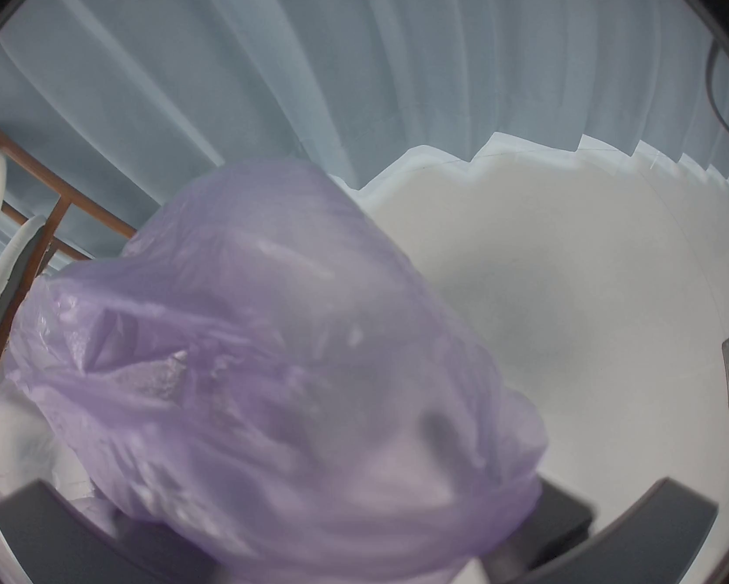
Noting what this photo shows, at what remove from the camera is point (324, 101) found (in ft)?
0.83

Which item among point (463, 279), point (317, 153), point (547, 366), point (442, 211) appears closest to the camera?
point (547, 366)

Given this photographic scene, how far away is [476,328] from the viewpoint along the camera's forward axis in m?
0.25

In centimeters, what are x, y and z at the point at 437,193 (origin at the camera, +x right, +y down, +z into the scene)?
(12.2, -16.5, 35.6)

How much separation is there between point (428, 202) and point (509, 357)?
10.23 inches

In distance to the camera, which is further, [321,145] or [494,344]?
[321,145]

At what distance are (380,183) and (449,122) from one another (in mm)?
169

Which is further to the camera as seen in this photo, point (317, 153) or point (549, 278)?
point (317, 153)

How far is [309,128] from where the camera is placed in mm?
350

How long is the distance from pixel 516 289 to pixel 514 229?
3.67 inches

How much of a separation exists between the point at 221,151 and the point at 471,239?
1.371 feet

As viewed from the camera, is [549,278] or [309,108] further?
[309,108]

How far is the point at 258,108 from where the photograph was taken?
0.29 m

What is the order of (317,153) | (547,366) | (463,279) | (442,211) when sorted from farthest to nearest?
(317,153), (442,211), (463,279), (547,366)

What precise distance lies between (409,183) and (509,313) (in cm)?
27.7

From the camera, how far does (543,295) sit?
23.4 centimetres

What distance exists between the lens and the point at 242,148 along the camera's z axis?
1.054 ft

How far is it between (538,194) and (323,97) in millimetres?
344

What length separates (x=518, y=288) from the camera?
250mm

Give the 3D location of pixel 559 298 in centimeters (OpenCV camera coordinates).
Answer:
(23.7, 0.5, 22.5)

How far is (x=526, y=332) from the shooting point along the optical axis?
0.23 metres

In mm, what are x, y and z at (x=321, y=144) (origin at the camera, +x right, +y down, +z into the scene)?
(-76, -270, 369)

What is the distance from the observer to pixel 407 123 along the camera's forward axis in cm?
35.1
